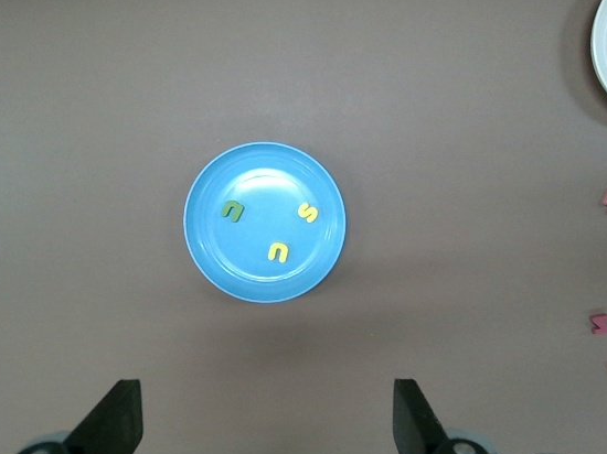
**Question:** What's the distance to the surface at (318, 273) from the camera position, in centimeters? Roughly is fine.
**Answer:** 53 centimeters

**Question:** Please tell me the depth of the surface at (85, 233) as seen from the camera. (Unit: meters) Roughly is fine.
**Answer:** 0.55 meters

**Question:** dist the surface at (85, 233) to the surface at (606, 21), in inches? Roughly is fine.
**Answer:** 27 inches

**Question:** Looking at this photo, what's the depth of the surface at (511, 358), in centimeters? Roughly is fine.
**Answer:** 56 centimeters

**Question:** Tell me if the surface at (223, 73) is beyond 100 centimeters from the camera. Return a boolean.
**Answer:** false

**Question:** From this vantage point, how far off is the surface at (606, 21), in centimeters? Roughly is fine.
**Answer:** 51 centimeters

